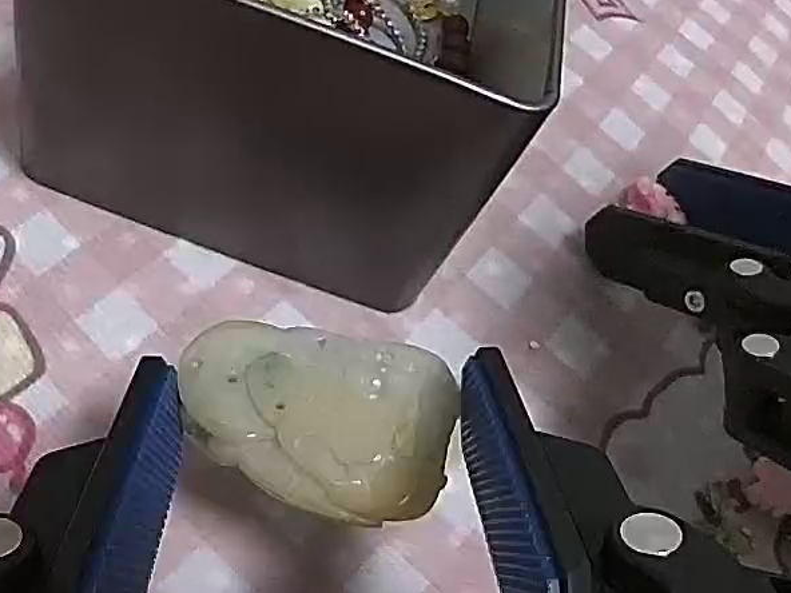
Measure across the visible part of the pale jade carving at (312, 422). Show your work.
Physical span ≈ 2.8 cm
Edge pixels: (299, 510), (327, 333)
Span in the image = √((327 − 299)² + (510 − 333)²) = 179 px
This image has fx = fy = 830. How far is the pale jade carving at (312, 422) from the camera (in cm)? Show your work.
Distance = focal length × physical span / span in the image = 830 × 2.8 / 179 = 13.0 cm
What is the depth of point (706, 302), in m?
0.15
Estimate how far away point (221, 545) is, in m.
0.14
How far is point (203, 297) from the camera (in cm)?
16.7
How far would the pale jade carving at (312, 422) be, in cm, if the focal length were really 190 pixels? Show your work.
Distance = focal length × physical span / span in the image = 190 × 2.8 / 179 = 3.0 cm
